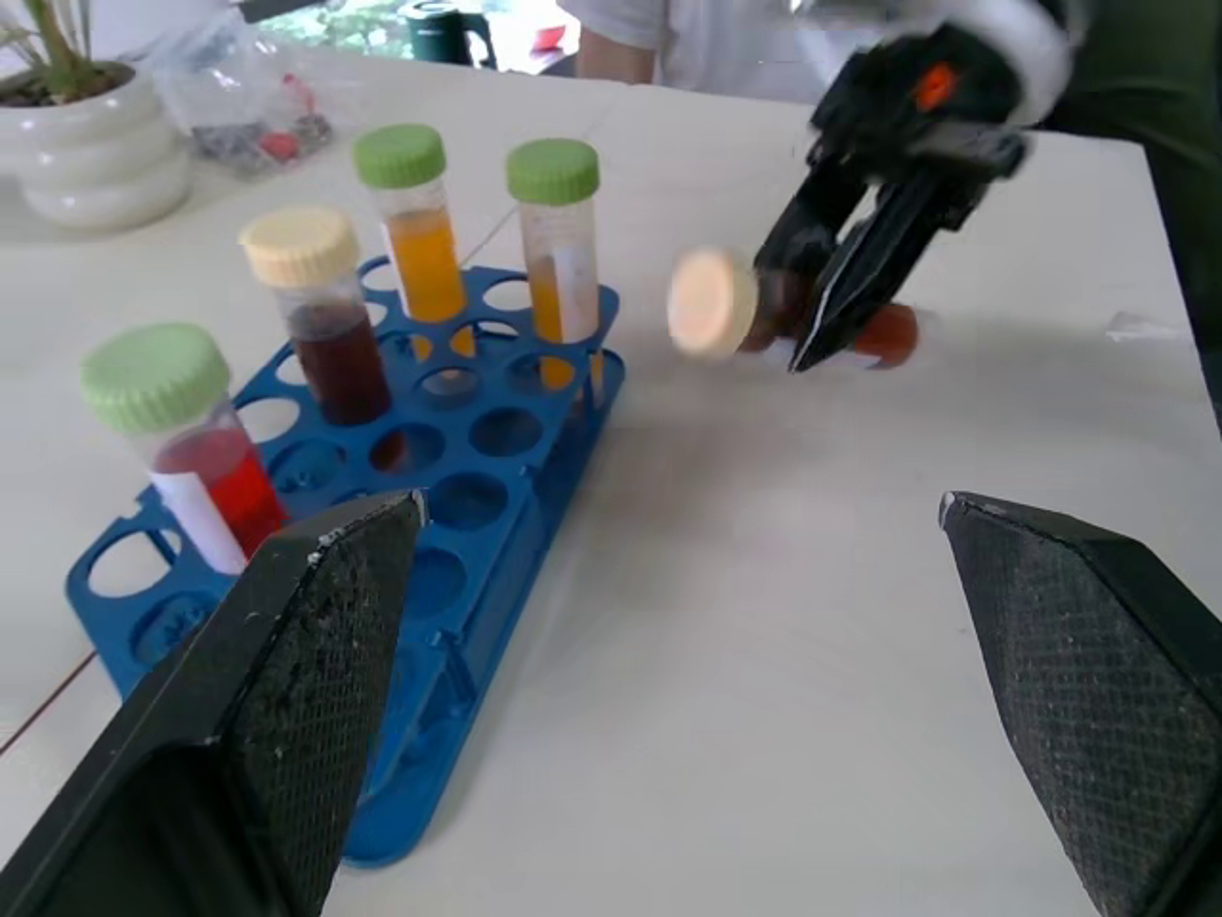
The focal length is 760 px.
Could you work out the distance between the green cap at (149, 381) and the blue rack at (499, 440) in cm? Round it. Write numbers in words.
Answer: twelve centimetres
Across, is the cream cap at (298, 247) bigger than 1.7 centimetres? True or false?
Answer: true
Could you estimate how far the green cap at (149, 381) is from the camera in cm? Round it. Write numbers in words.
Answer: nineteen centimetres
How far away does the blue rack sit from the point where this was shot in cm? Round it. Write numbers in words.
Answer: twenty-nine centimetres
